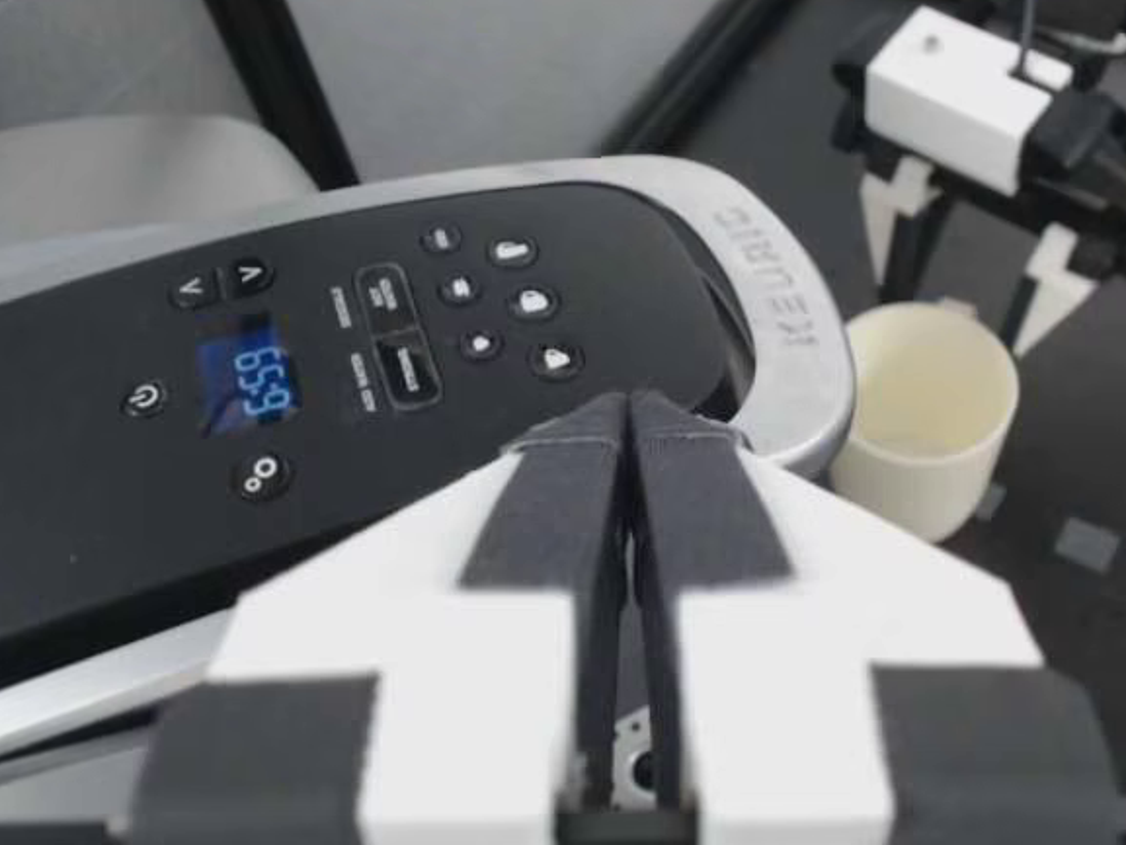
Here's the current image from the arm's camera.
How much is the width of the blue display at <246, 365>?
It measures about 17 millimeters.
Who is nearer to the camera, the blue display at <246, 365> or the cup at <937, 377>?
The closer one is the blue display.
